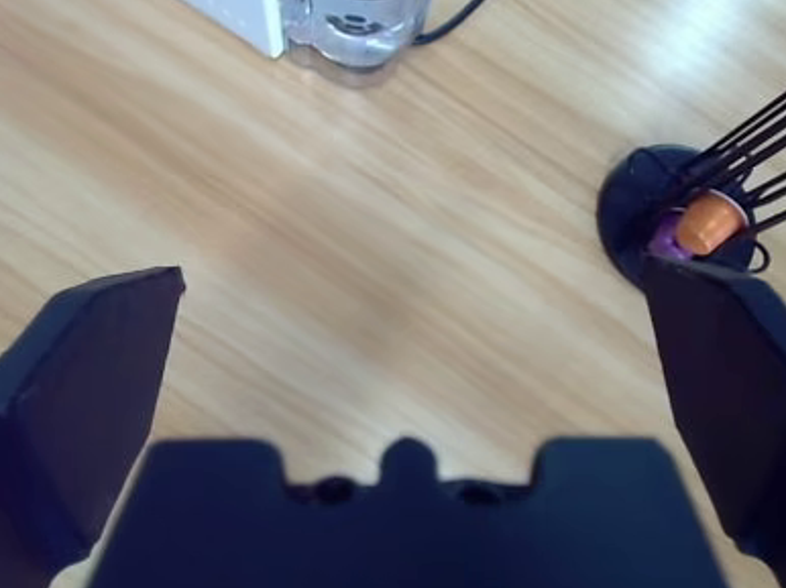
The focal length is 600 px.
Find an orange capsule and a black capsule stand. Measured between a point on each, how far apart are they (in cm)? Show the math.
Orange capsule: pixel (713, 216), depth ≈ 33.5 cm
Black capsule stand: pixel (632, 196), depth ≈ 40.6 cm
Offset in the image plane ≈ 3.1 cm
Depth offset = 40.6 - 33.5 = 7.1 cm
Straight-line distance = √(offset in the image plane² + depth offset²) = √(3.1² + 7.1²) = 7.7 cm
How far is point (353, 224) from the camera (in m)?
0.383
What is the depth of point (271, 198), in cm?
37.9
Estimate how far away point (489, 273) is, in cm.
38.9
